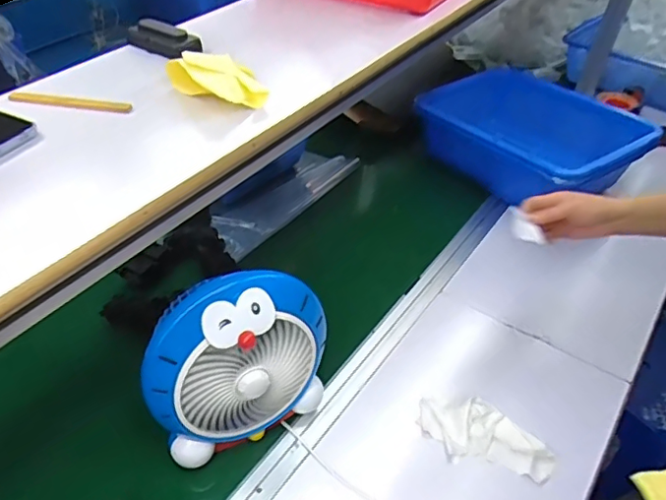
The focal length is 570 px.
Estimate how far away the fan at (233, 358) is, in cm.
70.1
